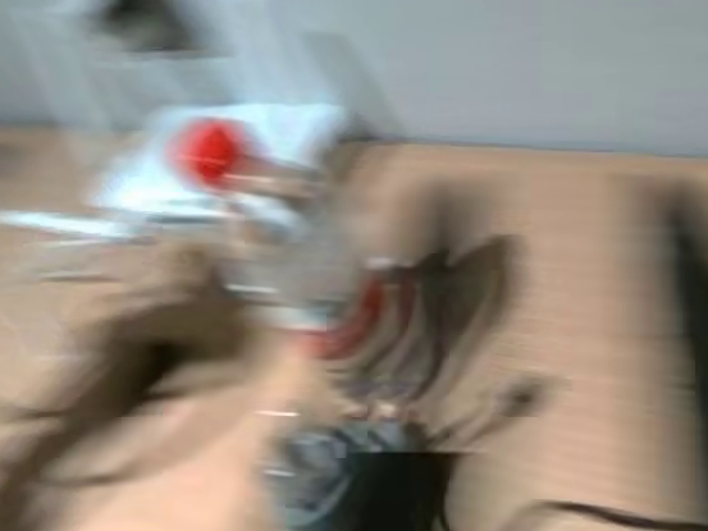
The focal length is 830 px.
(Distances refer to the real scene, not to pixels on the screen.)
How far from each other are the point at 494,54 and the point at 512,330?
0.600ft

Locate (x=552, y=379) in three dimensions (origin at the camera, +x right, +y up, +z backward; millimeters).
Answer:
(116, -67, -473)

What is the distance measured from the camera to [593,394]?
0.45 m

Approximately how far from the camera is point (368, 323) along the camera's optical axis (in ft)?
1.59

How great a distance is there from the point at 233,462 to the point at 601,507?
0.762 feet

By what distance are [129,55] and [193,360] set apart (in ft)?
0.95

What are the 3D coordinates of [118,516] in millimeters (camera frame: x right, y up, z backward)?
(-145, -157, -558)

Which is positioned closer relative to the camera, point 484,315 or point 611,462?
point 611,462

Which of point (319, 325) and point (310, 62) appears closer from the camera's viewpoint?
point (319, 325)

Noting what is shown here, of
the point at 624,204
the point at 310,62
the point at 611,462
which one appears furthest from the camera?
the point at 310,62

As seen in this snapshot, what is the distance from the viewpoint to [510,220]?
1.827 feet

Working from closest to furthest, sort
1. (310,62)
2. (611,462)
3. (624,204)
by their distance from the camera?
(611,462) < (624,204) < (310,62)

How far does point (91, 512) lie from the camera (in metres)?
0.57

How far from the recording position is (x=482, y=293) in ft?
1.76

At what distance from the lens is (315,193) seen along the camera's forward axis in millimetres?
441

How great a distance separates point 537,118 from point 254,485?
0.999 feet

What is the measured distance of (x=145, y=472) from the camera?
567 millimetres

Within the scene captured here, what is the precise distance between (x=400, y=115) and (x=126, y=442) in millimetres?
303

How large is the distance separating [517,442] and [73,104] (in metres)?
0.58

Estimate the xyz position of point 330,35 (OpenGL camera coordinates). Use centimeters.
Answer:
(-1.5, 16.5, -59.5)

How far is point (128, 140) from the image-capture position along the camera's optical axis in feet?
2.63

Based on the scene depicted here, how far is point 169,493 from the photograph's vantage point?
1.797 feet

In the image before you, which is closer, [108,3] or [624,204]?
[624,204]
